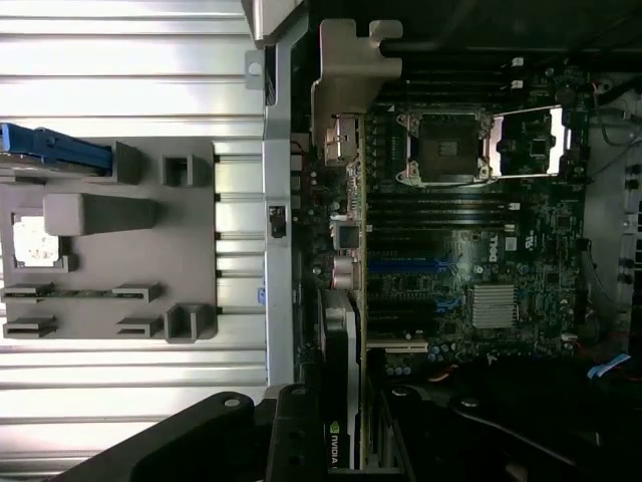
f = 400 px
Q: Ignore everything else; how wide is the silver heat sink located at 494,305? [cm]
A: 4.3 cm.
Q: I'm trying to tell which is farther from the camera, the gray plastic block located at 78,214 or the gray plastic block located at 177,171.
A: The gray plastic block located at 177,171.
